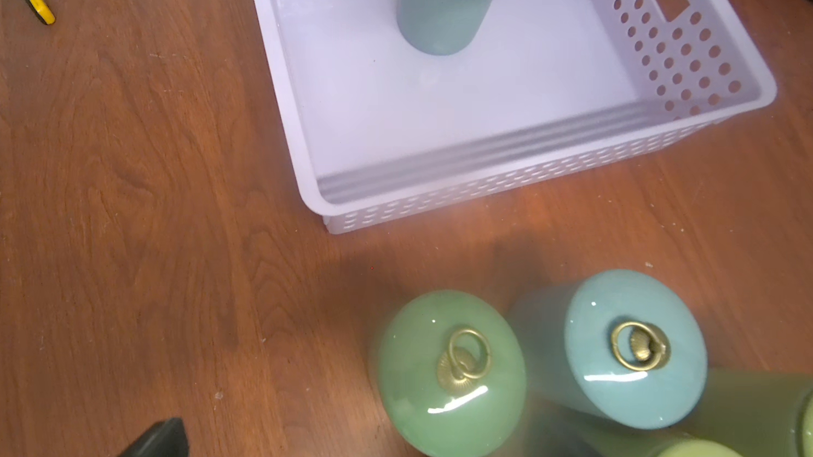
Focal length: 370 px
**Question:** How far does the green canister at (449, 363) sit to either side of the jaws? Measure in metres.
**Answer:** Right by 0.04 metres

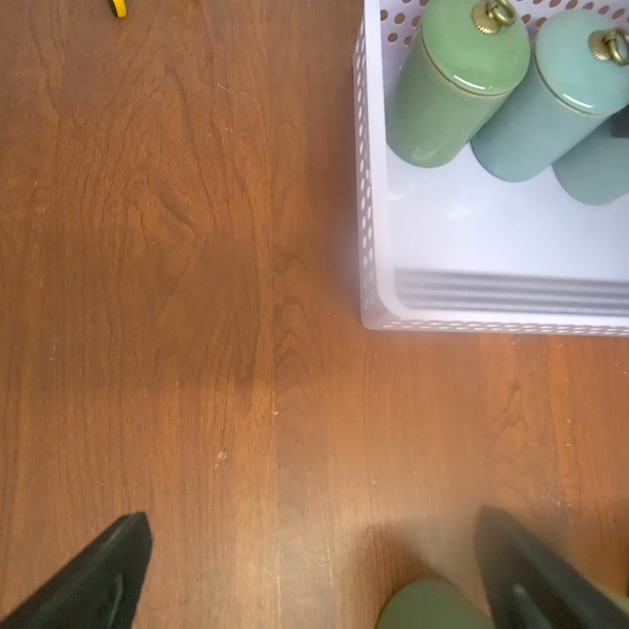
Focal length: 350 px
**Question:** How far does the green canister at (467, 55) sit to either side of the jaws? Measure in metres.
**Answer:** Right by 0.10 metres

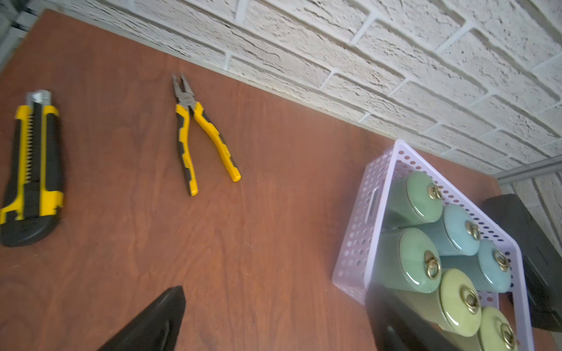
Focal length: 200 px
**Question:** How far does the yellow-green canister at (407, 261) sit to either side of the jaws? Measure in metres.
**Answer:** Right by 0.17 metres

